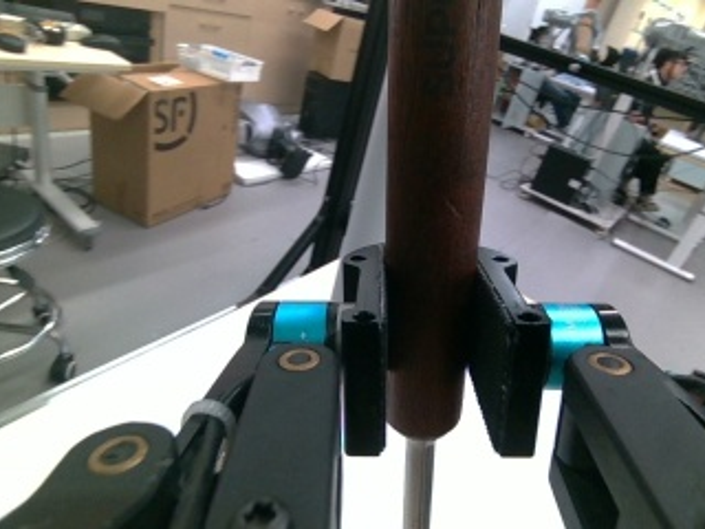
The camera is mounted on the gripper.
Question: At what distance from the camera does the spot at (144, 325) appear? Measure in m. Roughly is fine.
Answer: About 1.5 m.

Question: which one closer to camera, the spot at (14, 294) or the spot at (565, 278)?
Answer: The spot at (14, 294).

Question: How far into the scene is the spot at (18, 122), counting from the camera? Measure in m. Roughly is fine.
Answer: About 1.7 m.

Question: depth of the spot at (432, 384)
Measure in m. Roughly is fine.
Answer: About 0.1 m.

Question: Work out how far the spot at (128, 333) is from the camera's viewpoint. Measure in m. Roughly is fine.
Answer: About 1.4 m.

